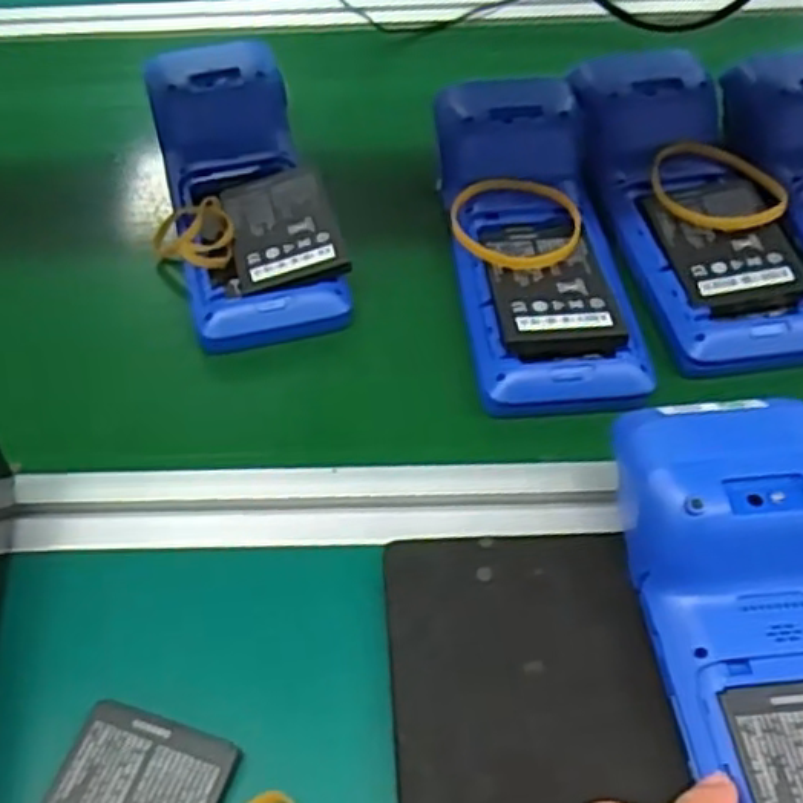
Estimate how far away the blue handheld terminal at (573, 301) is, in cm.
48.2
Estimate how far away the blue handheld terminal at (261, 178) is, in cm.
52.3
